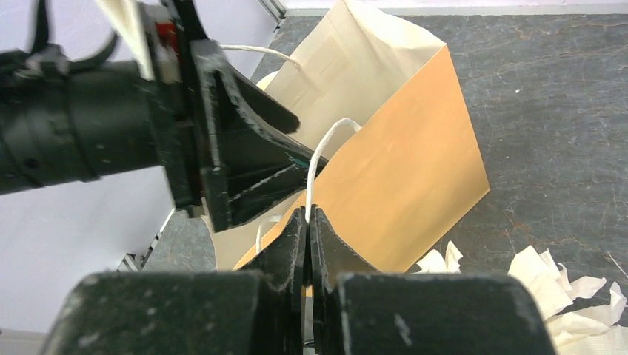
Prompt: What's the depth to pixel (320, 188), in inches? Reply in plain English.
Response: Relative to the camera, pixel (320, 188) sits at a depth of 8.0 inches.

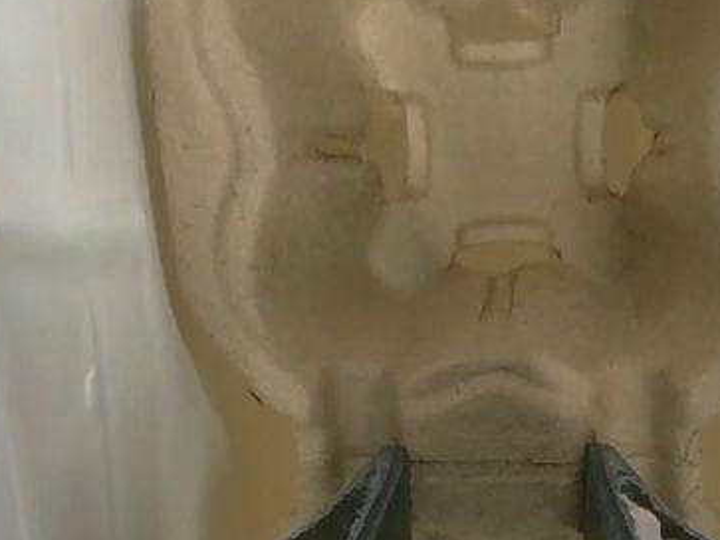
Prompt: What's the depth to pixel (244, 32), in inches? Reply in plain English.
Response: Relative to the camera, pixel (244, 32) sits at a depth of 6.0 inches.

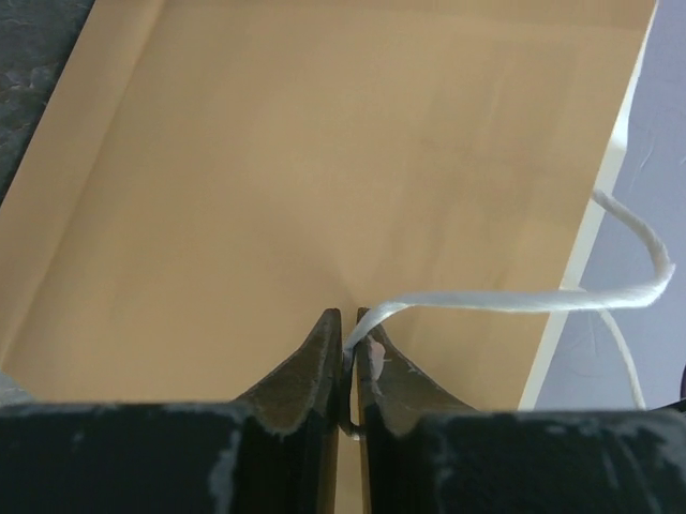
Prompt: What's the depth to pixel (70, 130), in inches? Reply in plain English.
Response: Relative to the camera, pixel (70, 130) sits at a depth of 9.6 inches.

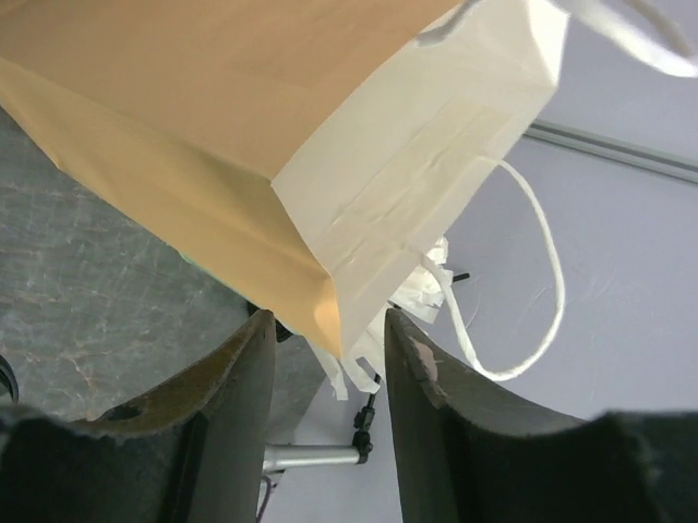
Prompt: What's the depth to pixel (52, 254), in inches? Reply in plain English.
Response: Relative to the camera, pixel (52, 254) sits at a depth of 14.0 inches.

